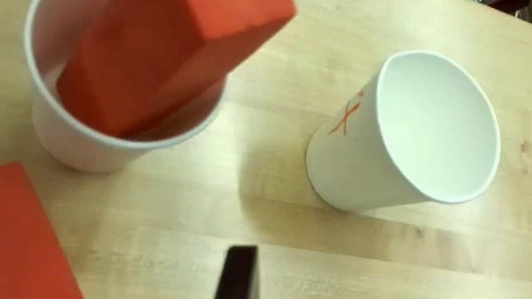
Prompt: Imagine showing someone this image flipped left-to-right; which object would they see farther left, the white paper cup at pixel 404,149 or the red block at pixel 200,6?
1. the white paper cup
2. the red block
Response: 1

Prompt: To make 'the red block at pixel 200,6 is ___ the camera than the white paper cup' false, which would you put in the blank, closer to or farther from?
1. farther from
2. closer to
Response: 1

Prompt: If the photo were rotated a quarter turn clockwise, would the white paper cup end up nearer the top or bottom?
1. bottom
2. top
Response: 1

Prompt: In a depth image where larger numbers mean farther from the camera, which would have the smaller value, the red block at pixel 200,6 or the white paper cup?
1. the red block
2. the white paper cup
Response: 1

